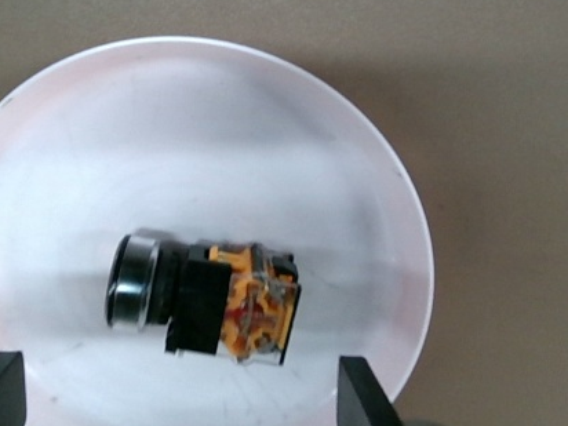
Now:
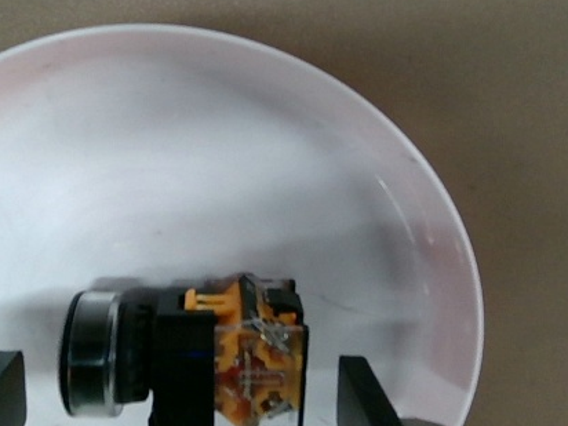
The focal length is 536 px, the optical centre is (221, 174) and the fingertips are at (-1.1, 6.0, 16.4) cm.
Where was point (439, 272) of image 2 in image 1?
[405, 265]
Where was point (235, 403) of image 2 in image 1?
[235, 336]
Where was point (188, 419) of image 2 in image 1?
[197, 343]
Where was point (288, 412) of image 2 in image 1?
[274, 351]
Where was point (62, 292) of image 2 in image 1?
[109, 235]
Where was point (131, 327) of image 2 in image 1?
[166, 267]
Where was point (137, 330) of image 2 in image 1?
[170, 269]
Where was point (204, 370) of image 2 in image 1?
[217, 306]
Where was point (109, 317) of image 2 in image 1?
[151, 257]
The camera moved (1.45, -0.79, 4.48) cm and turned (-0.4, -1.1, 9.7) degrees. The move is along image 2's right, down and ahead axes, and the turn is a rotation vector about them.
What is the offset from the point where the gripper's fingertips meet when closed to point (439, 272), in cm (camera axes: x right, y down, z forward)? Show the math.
Match in image 1: (405, 265)
Lens distortion: small
With the camera's turn undone = (405, 265) rotated by (0.4, 1.1, -9.7) degrees = (429, 228)
Disparity in y = 228 - 272 = -44 px
Pixels from centre = 228 - 174 = 54 px
Depth = (focal length × move down - pixels from centre × move ahead) / disparity = (536 × (-0.79) - 54 × 4.48) / (-44) = (-423.44 - 241.92) / (-44) = -665.36 / (-44) = 15.1 cm
Right of the camera = (x - centre x) × depth / focal length = (439 - 221) × 15.1 / 536 = 6.1 cm
Down from the camera = (y - centre y) × depth / focal length = (272 - 174) × 15.1 / 536 = 2.8 cm
From the fingertips = (right, down, depth) - fingertips = (6.1, 2.8, 15.1) - (-1.1, 6.0, 16.4) = (7.2, -3.2, -1.3) cm
Would closing now pinch that exact spot? no
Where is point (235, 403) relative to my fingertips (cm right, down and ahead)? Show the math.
Match in image 1: (235, 336)
Lens distortion: small
With the camera's turn undone = (235, 336) rotated by (0.4, 1.1, -9.7) degrees = (272, 327)
Disparity in y = 327 - 403 = -76 px
Pixels from centre = 327 - 174 = 153 px
Depth = (focal length × move down - pixels from centre × move ahead) / disparity = (536 × (-0.79) - 153 × 4.48) / (-76) = (-423.44 - 685.44) / (-76) = -1108.88 / (-76) = 14.6 cm
Right of the camera = (x - centre x) × depth / focal length = (235 - 221) × 14.6 / 536 = 0.4 cm
Down from the camera = (y - centre y) × depth / focal length = (403 - 174) × 14.6 / 536 = 6.2 cm
From the fingertips = (right, down, depth) - fingertips = (0.4, 6.2, 14.6) - (-1.1, 6.0, 16.4) = (1.5, 0.2, -1.8) cm
Would closing now pinch that exact spot? yes
